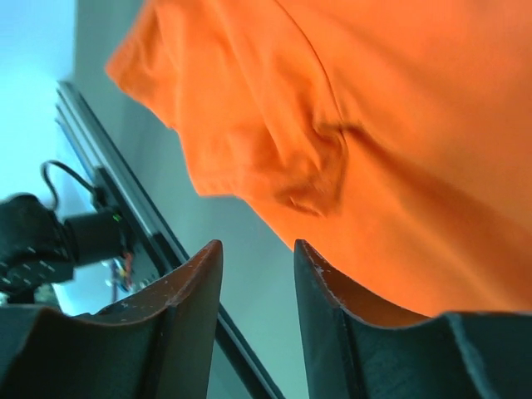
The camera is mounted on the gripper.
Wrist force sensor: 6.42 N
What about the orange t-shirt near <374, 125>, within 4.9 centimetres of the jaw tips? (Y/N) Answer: N.
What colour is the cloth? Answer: The cloth is orange.
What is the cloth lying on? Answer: It is lying on a flat, plain grey surface with a dark edge.
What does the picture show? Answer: A robot gripper's two dark fingers are above a crumpled orange cloth on a grey surface, with some black equipment and a cable off to the left.
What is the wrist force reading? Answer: 6.42 N
